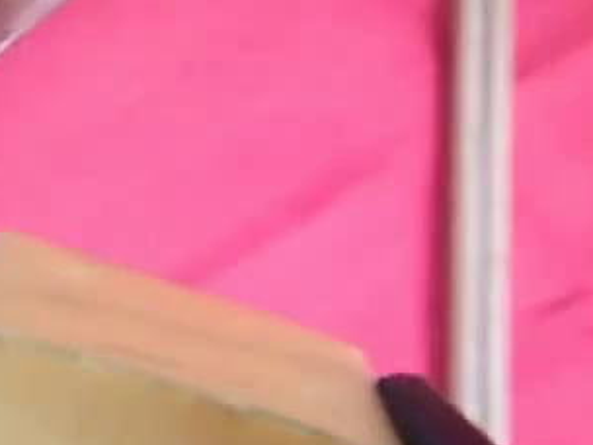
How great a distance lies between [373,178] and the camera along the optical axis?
0.22 meters

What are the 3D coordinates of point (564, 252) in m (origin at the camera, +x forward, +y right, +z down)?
(0.233, 0.061, 0.007)

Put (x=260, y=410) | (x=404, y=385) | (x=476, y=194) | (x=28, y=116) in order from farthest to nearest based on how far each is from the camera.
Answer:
(x=476, y=194), (x=28, y=116), (x=404, y=385), (x=260, y=410)

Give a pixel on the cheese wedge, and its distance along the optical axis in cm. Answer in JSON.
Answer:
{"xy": [135, 393], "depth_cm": 8.8}

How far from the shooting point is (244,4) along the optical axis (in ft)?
0.69

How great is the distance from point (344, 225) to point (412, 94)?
3.3 centimetres

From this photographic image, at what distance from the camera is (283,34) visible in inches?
8.33

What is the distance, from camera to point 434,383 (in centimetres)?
22.7

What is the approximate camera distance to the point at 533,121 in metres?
0.23

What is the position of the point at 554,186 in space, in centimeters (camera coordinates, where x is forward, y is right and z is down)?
(23.1, 5.9, -0.9)

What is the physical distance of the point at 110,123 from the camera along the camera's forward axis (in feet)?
0.66

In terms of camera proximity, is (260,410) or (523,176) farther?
(523,176)

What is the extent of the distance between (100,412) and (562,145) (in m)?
0.17

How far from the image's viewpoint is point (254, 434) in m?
0.09

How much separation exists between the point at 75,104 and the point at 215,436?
0.12 meters

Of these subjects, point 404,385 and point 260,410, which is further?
point 404,385

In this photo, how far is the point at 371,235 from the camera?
220 millimetres

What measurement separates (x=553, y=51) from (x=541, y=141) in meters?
0.02
